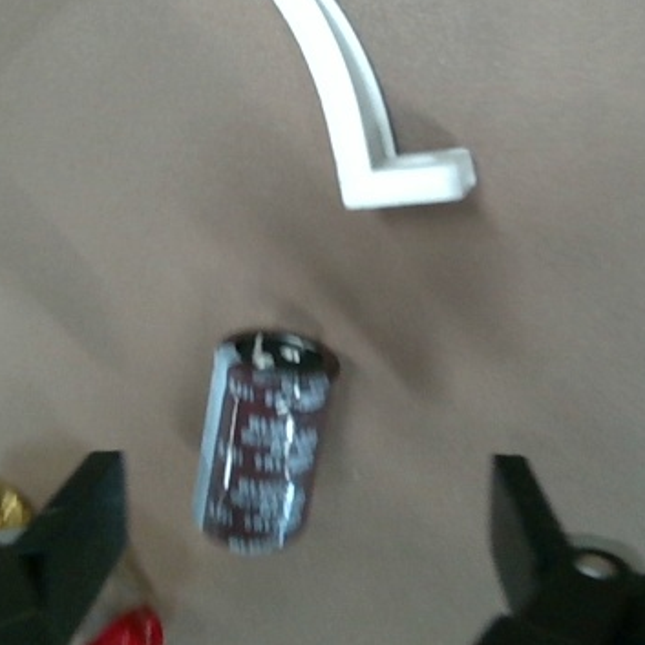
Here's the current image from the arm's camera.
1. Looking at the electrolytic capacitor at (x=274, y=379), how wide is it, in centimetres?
2.7 cm
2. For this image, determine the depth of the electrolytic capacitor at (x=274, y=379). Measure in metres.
0.165 m
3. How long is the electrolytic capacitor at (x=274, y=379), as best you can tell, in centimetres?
5.3 cm
